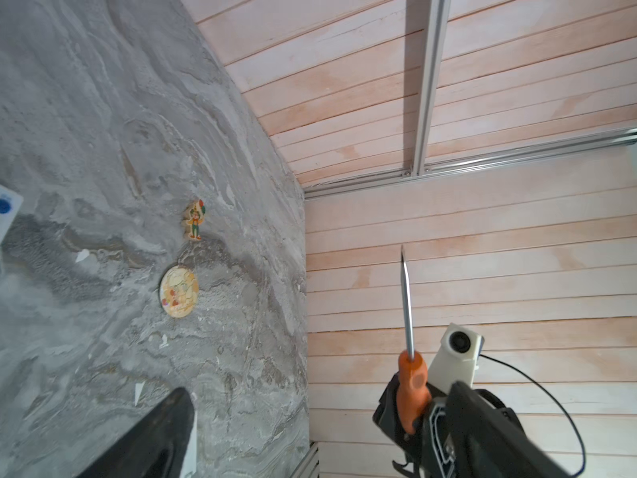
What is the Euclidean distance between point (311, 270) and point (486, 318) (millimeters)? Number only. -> 527
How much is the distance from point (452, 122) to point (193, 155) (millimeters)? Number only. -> 634
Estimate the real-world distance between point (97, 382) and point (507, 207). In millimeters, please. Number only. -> 957
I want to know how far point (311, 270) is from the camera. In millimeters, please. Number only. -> 901
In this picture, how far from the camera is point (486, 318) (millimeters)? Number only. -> 733
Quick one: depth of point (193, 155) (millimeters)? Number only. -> 380
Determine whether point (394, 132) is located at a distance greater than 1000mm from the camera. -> no
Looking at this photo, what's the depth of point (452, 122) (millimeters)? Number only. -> 698
